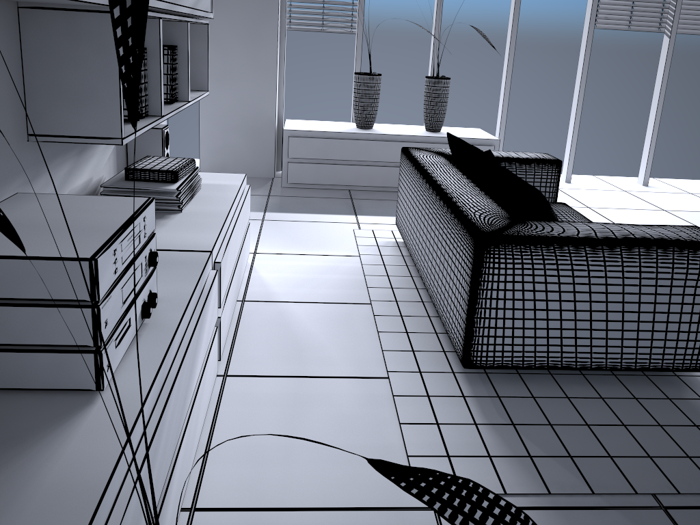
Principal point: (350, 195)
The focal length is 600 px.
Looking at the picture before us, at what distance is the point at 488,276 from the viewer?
1.97 meters

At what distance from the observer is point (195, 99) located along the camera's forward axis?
3025 mm

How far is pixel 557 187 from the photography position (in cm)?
340

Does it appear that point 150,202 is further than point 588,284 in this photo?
No

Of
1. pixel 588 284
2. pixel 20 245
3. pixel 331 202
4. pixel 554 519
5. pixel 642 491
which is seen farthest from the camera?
pixel 331 202

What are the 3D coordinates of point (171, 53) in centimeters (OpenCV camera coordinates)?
(-80, -64, 270)

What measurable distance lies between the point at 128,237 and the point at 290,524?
0.79 metres

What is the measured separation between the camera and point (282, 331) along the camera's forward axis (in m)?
2.38

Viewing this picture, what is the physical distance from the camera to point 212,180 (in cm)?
285

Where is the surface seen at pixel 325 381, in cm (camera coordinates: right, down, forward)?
(-8, 63, 206)

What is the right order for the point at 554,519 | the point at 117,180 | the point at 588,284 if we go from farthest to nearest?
the point at 117,180 > the point at 588,284 > the point at 554,519

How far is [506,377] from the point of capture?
2143 mm

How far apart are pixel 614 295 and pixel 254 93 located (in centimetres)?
338

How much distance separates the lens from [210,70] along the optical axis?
468 centimetres

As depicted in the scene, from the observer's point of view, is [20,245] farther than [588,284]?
No

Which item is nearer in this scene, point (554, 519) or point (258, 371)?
point (554, 519)

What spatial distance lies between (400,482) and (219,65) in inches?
175

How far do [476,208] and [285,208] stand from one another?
205 cm

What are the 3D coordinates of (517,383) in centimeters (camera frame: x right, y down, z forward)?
(59, 66, 211)

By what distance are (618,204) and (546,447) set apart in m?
3.40

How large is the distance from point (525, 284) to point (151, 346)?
47.6 inches

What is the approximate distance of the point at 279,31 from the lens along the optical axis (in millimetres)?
4793

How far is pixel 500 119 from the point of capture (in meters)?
5.23
